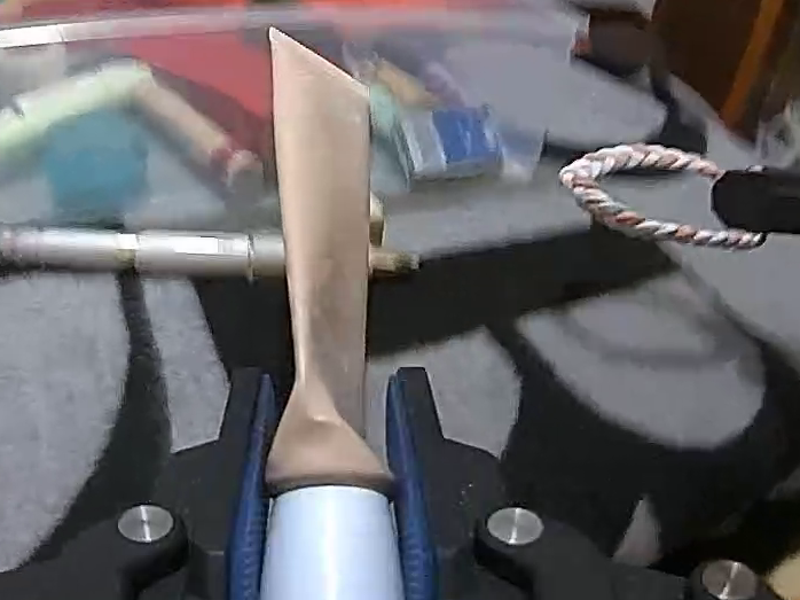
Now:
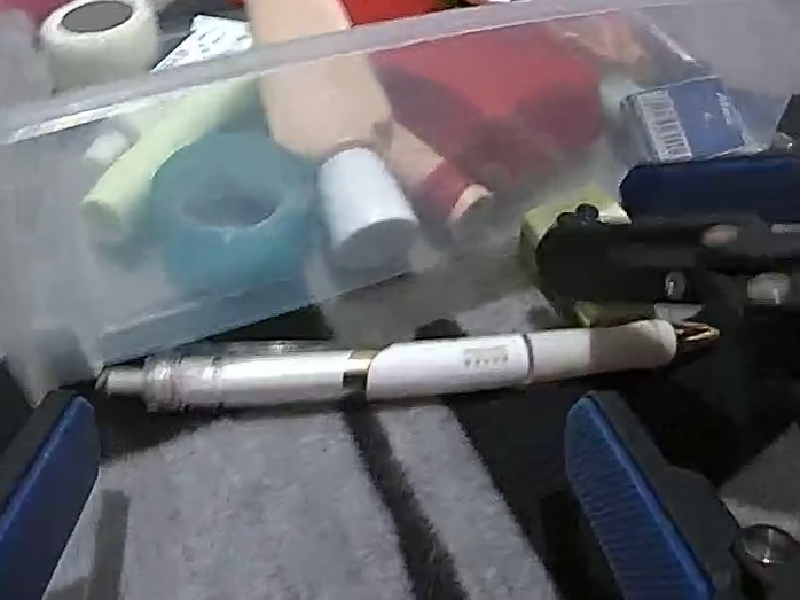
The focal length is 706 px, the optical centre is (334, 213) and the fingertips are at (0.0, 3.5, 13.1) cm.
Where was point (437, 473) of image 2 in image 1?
[170, 316]
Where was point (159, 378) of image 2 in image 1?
[4, 238]
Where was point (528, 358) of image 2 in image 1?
[249, 253]
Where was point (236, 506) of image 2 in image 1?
[30, 315]
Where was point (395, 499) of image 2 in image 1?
[135, 325]
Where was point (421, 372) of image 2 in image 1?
[172, 253]
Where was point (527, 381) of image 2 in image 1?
[250, 271]
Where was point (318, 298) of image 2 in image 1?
[126, 218]
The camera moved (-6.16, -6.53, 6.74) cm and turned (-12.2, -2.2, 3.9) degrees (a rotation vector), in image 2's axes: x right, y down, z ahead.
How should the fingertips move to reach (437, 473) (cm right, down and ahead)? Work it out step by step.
Same point in image 1: (170, 316)
Lens distortion: small
Corrected for the turn = (170, 316) rotated by (12.2, 2.2, -3.9) degrees = (202, 175)
Disparity in y = 175 − 473 = -298 px
Pixels from centre = 175 − 213 = -38 px
Depth = (focal length × move down − pixels from centre × move ahead) ÷ disparity = (706 × (-6.53) − (-38) × 6.74) ÷ (-298) = (-4610.18 − (-256.12)) ÷ (-298) = -4354.06 ÷ (-298) = 14.6 cm
Right of the camera ≈ 2.2 cm
Down from the camera ≈ 5.7 cm
From the fingertips = (right, down, depth) − fingertips = (2.2, 5.7, 14.6) − (0.0, 3.5, 13.1) = (2.2, 2.2, 1.5) cm
Would the fingertips close on that exact spot? no
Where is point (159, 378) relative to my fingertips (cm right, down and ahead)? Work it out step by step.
Same point in image 1: (4, 238)
Lens distortion: large, but it mostly cancels out here
Corrected for the turn = (4, 238) rotated by (12.2, 2.2, -3.9) degrees = (30, 109)
Disparity in y = 109 − 378 = -269 px
Pixels from centre = 109 − 213 = -104 px
Depth = (focal length × move down − pixels from centre × move ahead) ÷ disparity = (706 × (-6.53) − (-104) × 6.74) ÷ (-269) = (-4610.18 − (-700.96)) ÷ (-269) = -3909.22 ÷ (-269) = 14.5 cm
Right of the camera ≈ -3.7 cm
Down from the camera ≈ 3.5 cm
From the fingertips = (right, down, depth) − fingertips = (-3.7, 3.5, 14.5) − (0.0, 3.5, 13.1) = (-3.7, 0.0, 1.4) cm
Would the fingertips close on that exact spot? maybe
